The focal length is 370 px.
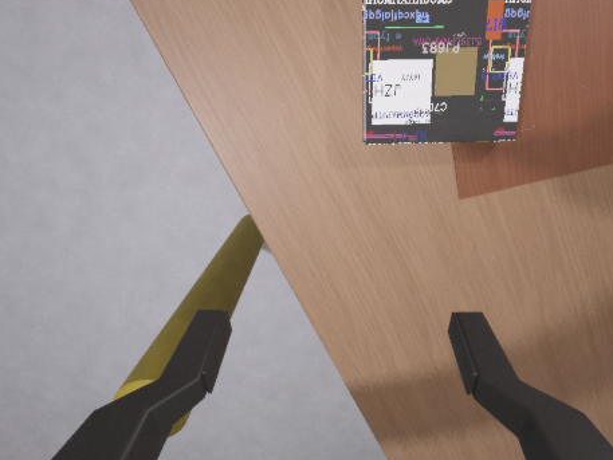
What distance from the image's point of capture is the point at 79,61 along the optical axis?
100.6cm

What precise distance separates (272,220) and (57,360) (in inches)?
49.45

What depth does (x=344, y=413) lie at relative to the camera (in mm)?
1344

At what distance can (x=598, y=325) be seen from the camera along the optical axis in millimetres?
436

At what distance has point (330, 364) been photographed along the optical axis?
127.8 centimetres

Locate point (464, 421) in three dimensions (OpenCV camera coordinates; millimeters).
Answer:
(218, 259, 491)

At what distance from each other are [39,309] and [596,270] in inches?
57.03

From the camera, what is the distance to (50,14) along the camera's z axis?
0.97 metres

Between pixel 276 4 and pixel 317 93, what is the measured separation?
87 millimetres

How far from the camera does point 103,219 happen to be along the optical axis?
3.757 ft

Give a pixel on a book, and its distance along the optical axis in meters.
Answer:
[446,15], 0.312 meters

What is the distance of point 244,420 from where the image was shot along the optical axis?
4.488ft

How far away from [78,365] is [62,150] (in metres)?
0.70

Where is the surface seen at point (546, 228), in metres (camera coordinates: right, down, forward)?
(0.278, -0.002, 0.399)

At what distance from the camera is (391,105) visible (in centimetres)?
34.0
